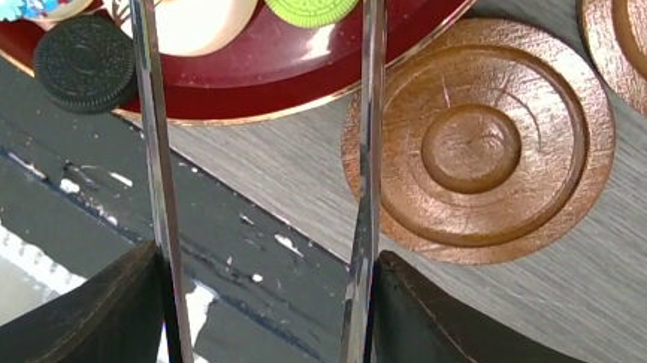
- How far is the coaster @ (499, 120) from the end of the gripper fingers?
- 5.4 in
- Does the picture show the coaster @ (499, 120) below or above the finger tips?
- above
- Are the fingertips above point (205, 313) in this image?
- yes
